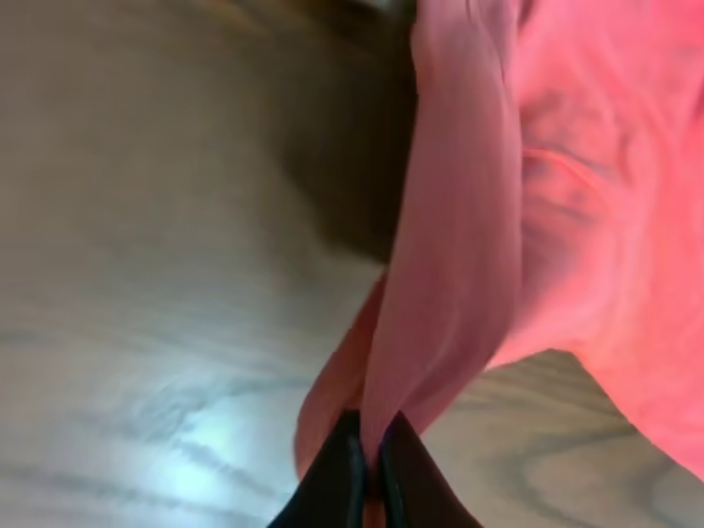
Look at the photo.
| camera depth of the surface at (x=561, y=459) | 11 in |
| distance camera to the surface at (x=236, y=269) | 10 in |
| the surface at (x=101, y=100) range from camera | 10 in |
| the surface at (x=129, y=272) depth | 10 in |
| sensor-to-surface at (x=24, y=198) distance | 10 in |
| distance from the surface at (x=561, y=459) to the surface at (x=101, y=100) | 13 in |
